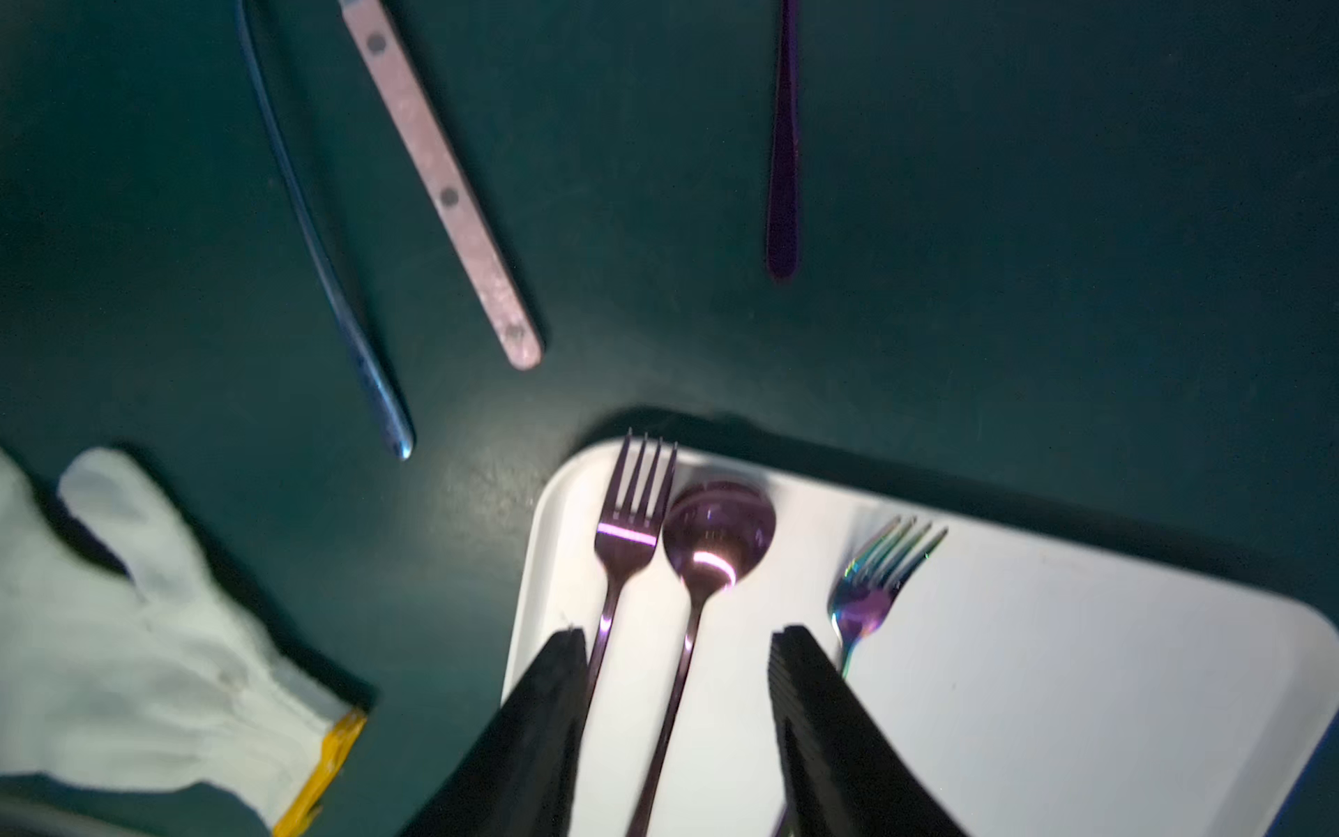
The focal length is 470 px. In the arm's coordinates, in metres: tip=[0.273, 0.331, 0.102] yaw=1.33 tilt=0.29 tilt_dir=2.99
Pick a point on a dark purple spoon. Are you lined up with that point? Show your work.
Dark purple spoon: pixel (722, 518)
Where the gripper would land: (688, 516)
Gap right in the picture ≈ 0.011 m
Gap up in the picture ≈ 0.000 m
Picture right, in the arm's axes = (cos(yaw), sin(yaw)) = (cos(1.33), sin(1.33)) = (0.238, 0.971)
Picture up, in the arm's axes = (-sin(yaw), cos(yaw)) = (-0.971, 0.238)
Move = gap right * picture right + gap up * picture up = 0.011 * (0.238, 0.971) + 0.000 * (-0.971, 0.238) = (0.003, 0.011) m
Goal = tip + move = (0.273, 0.331) + (0.003, 0.011) = (0.276, 0.342) m
Distance to move = sqrt(0.003^2 + 0.011^2) = 0.011 m
Lined up (within 0.02 m)? 0.011 < 0.02, so yes
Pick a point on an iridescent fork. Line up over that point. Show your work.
Iridescent fork: pixel (630, 530)
Where the gripper would land: (688, 516)
Gap right in the picture ≈ -0.022 m
Gap up in the picture ≈ -0.010 m
Picture right, in the arm's axes = (cos(yaw), sin(yaw)) = (cos(1.33), sin(1.33)) = (0.238, 0.971)
Picture up, in the arm's axes = (-sin(yaw), cos(yaw)) = (-0.971, 0.238)
Move = gap right * picture right + gap up * picture up = -0.022 * (0.238, 0.971) + (-0.010) * (-0.971, 0.238) = (0.004, -0.024) m
Goal = tip + move = (0.273, 0.331) + (0.004, -0.024) = (0.277, 0.307) m
Distance to move = sqrt(0.004^2 + (-0.024)^2) = 0.024 m
Lined up before the move (within 0.02 m)? 0.024 >= 0.02, so no
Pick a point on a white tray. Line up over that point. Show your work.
White tray: pixel (1095, 692)
Where the gripper would land: (688, 516)
Gap right in the picture ≈ 0.170 m
Gap up in the picture ≈ -0.078 m
Picture right, in the arm's axes = (cos(yaw), sin(yaw)) = (cos(1.33), sin(1.33)) = (0.238, 0.971)
Picture up, in the arm's axes = (-sin(yaw), cos(yaw)) = (-0.971, 0.238)
Move = gap right * picture right + gap up * picture up = 0.170 * (0.238, 0.971) + (-0.078) * (-0.971, 0.238) = (0.116, 0.147) m
Goal = tip + move = (0.273, 0.331) + (0.116, 0.147) = (0.389, 0.478) m
Distance to move = sqrt(0.116^2 + 0.147^2) = 0.187 m
Lined up before the move (within 0.02 m)? 0.187 >= 0.02, so no
